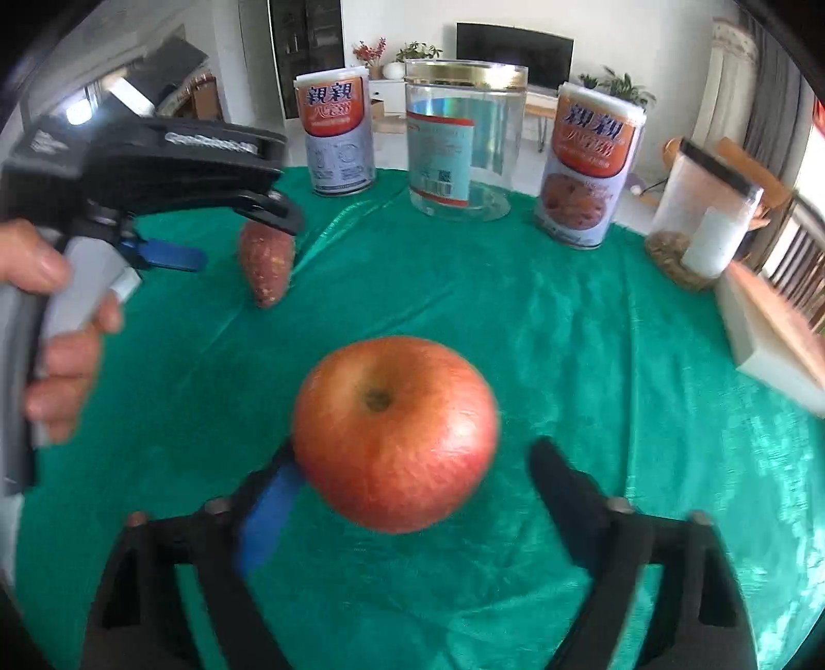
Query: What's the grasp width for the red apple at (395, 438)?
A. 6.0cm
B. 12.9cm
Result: A.
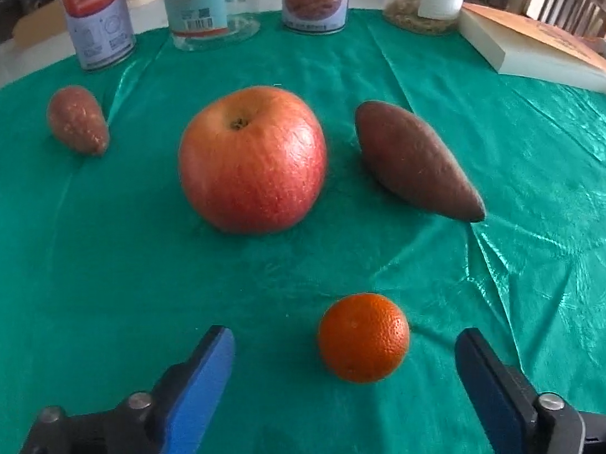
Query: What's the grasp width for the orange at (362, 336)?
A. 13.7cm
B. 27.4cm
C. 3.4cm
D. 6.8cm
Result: C.
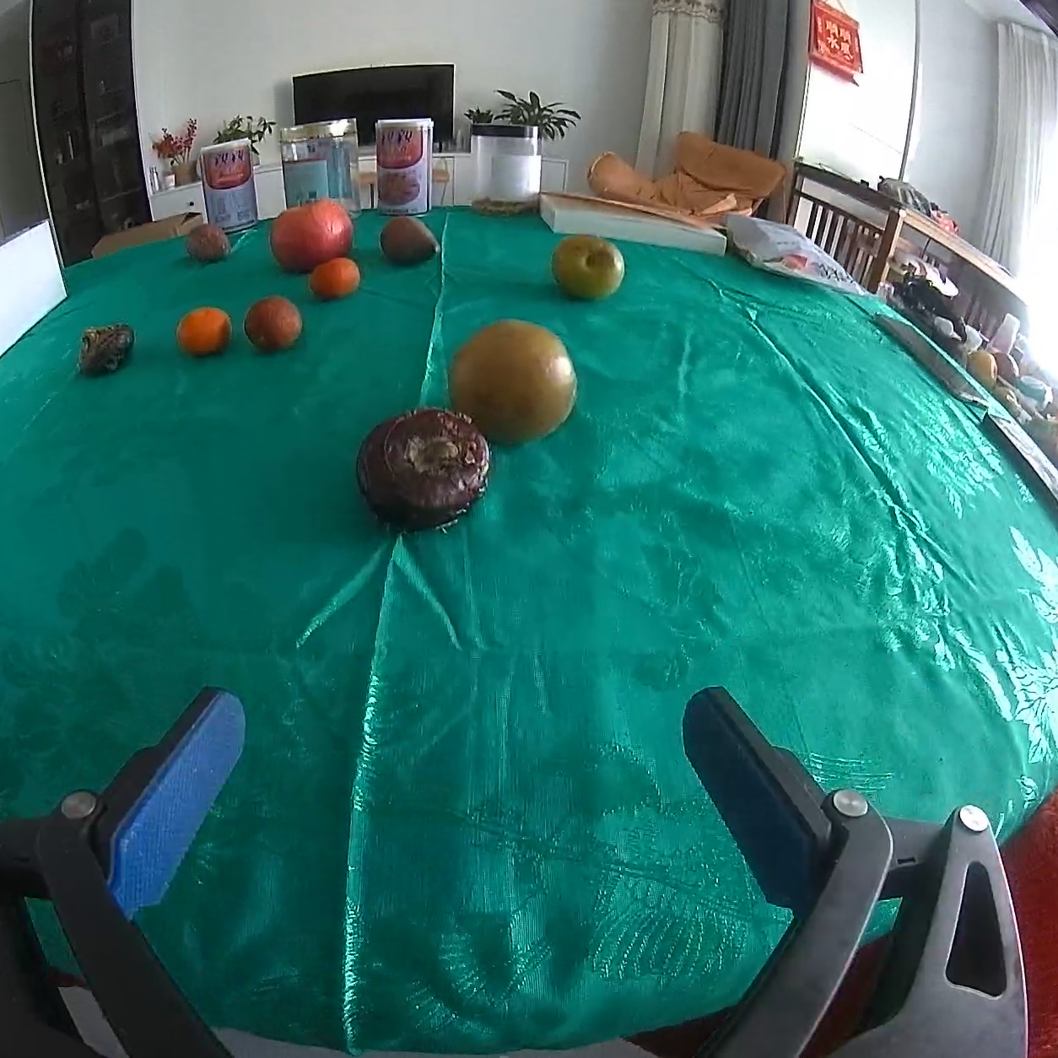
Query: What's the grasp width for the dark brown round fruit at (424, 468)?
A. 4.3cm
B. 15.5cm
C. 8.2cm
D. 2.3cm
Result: A.
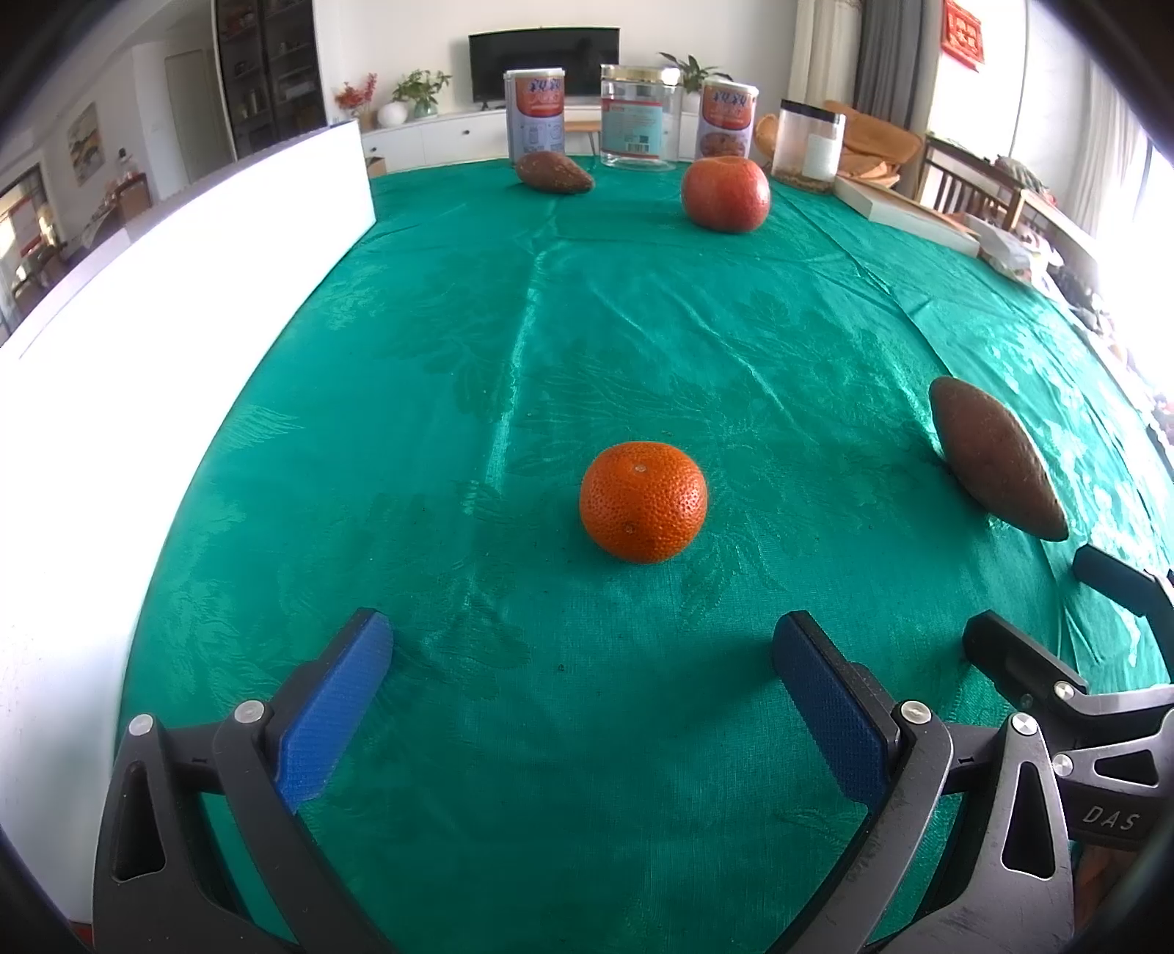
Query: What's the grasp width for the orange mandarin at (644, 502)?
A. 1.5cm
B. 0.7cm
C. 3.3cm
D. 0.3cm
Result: C.
